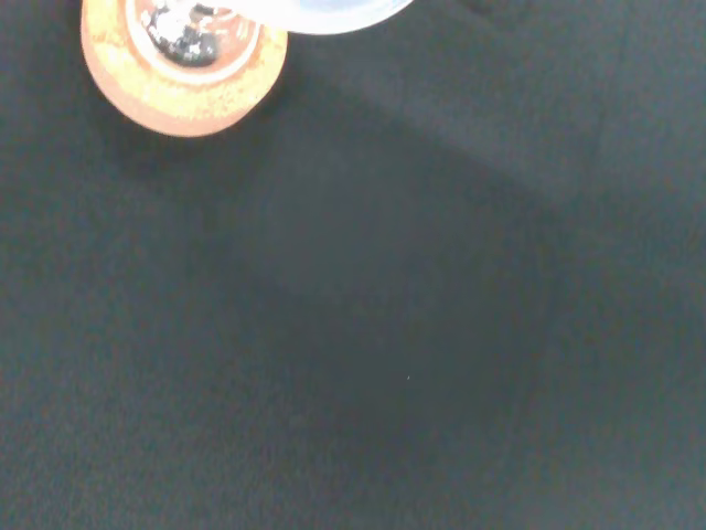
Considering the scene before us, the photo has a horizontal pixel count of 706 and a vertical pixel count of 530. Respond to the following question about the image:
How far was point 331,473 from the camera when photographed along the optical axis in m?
0.312

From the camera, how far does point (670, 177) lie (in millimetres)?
403

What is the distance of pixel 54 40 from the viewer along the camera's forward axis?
27.0 cm

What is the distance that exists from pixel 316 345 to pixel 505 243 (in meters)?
0.117

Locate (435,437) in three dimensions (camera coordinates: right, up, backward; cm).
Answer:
(3.9, -8.5, -33.4)

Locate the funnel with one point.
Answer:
[331, 12]

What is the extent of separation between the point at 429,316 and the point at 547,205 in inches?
3.69

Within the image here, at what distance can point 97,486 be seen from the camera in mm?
272

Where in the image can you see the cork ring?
[182, 76]

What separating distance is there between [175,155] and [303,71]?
2.83 inches

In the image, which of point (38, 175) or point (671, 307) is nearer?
point (38, 175)

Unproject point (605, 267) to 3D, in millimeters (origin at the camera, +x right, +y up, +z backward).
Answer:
(140, -1, -381)

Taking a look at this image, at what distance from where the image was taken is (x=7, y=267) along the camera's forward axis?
262mm

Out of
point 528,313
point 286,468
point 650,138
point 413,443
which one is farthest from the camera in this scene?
point 650,138

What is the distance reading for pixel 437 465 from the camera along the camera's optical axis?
0.334 metres

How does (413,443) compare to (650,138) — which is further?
(650,138)

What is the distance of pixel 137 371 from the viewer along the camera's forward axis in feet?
0.917

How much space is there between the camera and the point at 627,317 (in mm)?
387

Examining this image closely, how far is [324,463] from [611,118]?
0.248 metres
